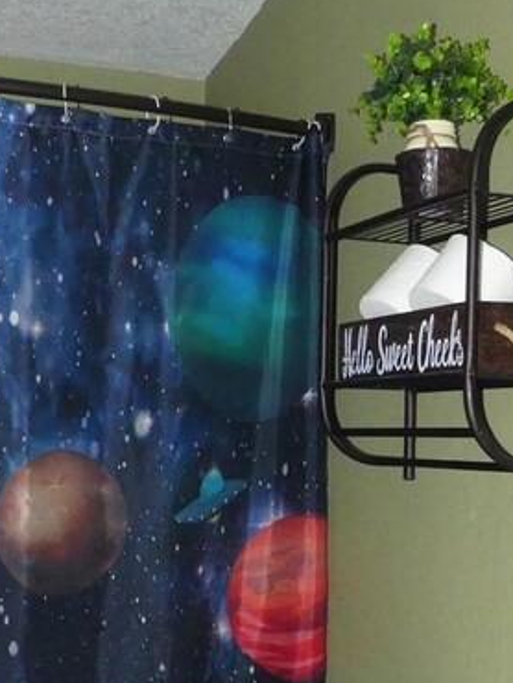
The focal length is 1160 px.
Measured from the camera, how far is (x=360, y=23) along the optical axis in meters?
2.12

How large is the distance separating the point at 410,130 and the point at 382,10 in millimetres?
465

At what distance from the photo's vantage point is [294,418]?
2.15 metres

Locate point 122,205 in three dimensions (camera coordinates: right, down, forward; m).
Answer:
(-0.23, -0.23, 2.06)

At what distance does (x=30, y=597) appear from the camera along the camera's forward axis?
1.95m

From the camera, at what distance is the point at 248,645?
2.08 m

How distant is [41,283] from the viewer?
200 cm

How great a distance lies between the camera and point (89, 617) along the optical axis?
1980 millimetres

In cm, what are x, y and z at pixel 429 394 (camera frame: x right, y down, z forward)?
(27, 9, 186)

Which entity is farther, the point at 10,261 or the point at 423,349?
the point at 10,261

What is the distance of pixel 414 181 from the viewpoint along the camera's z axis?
5.41 ft

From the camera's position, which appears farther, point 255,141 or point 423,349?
point 255,141

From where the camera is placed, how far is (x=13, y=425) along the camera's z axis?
1.97 meters

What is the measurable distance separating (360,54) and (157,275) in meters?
0.52

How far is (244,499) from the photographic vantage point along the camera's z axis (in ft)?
6.90

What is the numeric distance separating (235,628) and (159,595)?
163 millimetres

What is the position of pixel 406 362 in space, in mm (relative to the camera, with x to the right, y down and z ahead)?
(203, 31, 1590)

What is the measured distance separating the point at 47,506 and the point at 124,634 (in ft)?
0.87

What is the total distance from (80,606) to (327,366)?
0.60 metres

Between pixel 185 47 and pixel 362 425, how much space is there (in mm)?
1090

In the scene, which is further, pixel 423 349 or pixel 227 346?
pixel 227 346
